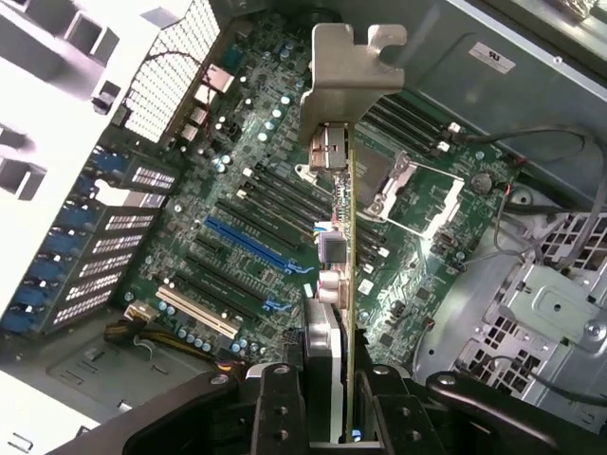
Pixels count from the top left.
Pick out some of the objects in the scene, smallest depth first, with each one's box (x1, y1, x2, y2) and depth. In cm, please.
- black cable: [453, 124, 591, 151], 27.1 cm
- black cable: [468, 355, 607, 408], 29.9 cm
- black cable: [103, 318, 216, 363], 30.2 cm
- black cable: [288, 6, 342, 27], 33.6 cm
- black cable: [504, 202, 585, 215], 38.0 cm

